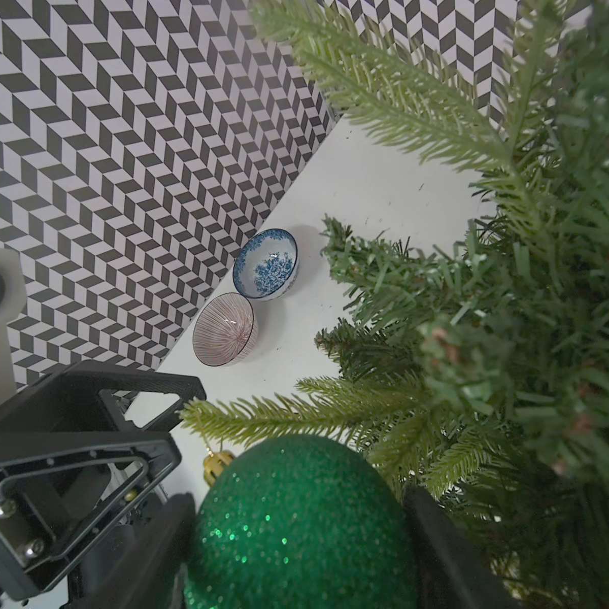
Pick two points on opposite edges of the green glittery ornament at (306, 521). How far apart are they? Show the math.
Actual size ≈ 4.5 cm
Edges: (196, 521), (406, 521)
Size in pixels = 406 − 196 = 210 px
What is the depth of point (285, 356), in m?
0.525
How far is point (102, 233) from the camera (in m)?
0.550
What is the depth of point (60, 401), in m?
0.186
